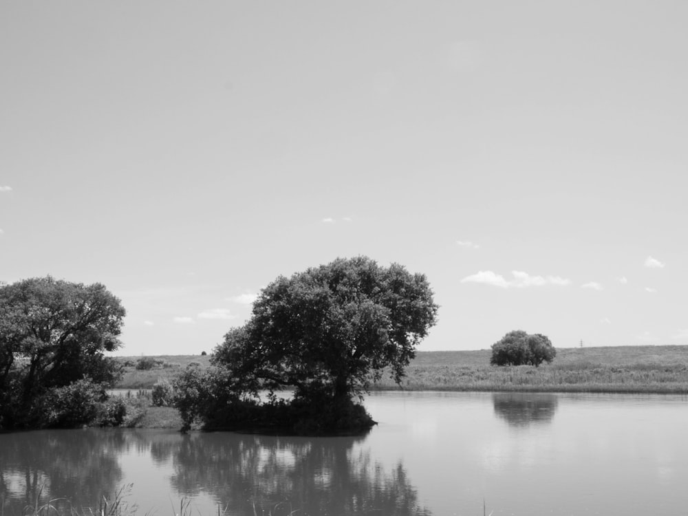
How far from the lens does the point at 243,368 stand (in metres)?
37.4

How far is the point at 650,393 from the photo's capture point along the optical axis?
5581 cm

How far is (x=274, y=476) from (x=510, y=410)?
26210 mm

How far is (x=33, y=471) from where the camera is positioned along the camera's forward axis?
26.0m

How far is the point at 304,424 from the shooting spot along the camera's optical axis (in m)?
35.9

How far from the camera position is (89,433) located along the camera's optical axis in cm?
3669

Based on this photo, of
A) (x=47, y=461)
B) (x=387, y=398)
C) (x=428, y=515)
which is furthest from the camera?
(x=387, y=398)

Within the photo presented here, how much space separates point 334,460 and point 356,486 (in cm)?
533

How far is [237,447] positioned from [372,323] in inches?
380

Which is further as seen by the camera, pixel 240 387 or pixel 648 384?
pixel 648 384

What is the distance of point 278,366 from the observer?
124ft

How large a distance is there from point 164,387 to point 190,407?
7721 millimetres

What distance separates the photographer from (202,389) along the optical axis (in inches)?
1451

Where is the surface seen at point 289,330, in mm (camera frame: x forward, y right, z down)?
(36469, -3145, 4226)

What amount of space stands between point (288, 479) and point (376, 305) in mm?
13399

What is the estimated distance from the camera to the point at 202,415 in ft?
122

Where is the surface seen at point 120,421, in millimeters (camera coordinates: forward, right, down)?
(39469, -14069, 10297)

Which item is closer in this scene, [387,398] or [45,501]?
[45,501]

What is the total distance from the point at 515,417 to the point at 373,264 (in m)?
13.9

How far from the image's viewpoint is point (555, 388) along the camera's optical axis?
197ft

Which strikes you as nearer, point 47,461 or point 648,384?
point 47,461

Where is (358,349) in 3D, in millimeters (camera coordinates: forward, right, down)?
(36250, 856, 5316)

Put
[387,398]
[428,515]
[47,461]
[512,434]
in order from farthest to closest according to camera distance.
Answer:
1. [387,398]
2. [512,434]
3. [47,461]
4. [428,515]
